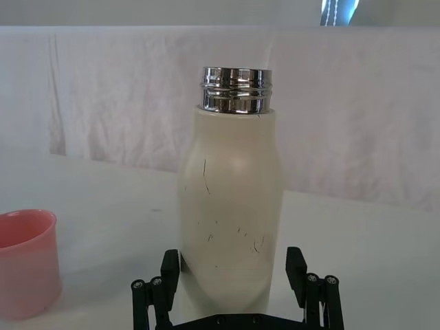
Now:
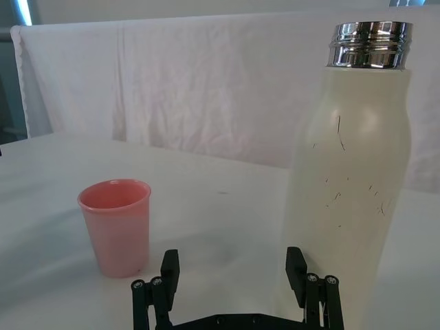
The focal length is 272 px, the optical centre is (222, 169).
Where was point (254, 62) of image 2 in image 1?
[192, 74]
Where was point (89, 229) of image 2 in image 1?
out of view
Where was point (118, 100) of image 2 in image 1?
[53, 111]
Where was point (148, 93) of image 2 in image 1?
[86, 103]
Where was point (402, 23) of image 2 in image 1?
[259, 71]
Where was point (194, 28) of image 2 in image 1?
[131, 38]
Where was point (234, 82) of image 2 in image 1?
[174, 94]
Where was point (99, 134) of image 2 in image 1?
[34, 146]
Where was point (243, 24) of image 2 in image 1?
[180, 36]
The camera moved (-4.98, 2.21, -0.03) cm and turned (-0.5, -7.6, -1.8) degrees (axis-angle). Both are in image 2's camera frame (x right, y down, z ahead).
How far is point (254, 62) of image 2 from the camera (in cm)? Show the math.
In image 1: (192, 74)
Lens distortion: small
Without the rotation = (192, 74) rotated by (0.5, 7.6, 1.8) degrees = (231, 71)
Parallax in x = 231 - 254 = -23 px
Pixels from centre = 231 - 222 = 9 px
Depth = (focal length * move right - pixels from centre * move ahead) / parallax = (272 * (-4.98) - 9 * (-0.03)) / (-23) = (-1354.56 - (-0.27)) / (-23) = -1354.29 / (-23) = 58.9 cm
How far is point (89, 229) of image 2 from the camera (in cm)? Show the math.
In image 1: out of view, so can't triangulate
Depth by eye ~ 25.4 cm
